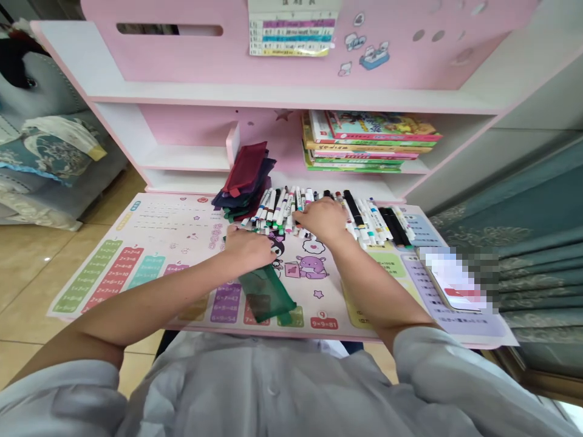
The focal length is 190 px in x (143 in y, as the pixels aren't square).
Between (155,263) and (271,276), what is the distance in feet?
0.809

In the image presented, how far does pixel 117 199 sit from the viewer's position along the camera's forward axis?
3.232 ft

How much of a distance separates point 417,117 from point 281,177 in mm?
364

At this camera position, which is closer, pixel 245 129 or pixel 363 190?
pixel 245 129

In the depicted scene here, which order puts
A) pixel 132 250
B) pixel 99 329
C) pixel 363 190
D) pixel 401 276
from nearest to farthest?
pixel 99 329 → pixel 132 250 → pixel 401 276 → pixel 363 190

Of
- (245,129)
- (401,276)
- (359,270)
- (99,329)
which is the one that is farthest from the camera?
(245,129)

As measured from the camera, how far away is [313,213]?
35.9 cm

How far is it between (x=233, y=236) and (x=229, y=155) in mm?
269

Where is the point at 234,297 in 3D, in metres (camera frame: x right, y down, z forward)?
(-0.109, 0.200, 0.345)

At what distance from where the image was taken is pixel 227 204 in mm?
414

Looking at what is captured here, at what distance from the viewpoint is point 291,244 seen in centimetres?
45.3

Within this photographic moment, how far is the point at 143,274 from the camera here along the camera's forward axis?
32.7cm

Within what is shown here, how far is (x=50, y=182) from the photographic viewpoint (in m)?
0.625

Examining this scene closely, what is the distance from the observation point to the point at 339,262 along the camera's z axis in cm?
33.5

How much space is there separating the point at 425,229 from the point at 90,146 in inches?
57.06

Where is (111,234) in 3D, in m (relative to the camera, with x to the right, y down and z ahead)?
(-0.415, 0.051, 0.362)

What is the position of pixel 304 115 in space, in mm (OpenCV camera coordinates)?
(29, -339, 479)

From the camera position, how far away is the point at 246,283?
0.366 meters

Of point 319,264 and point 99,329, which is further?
point 319,264

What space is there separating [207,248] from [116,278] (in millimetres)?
187

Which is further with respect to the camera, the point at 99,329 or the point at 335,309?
the point at 335,309

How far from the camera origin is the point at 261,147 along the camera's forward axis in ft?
1.595

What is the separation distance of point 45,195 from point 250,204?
993 mm
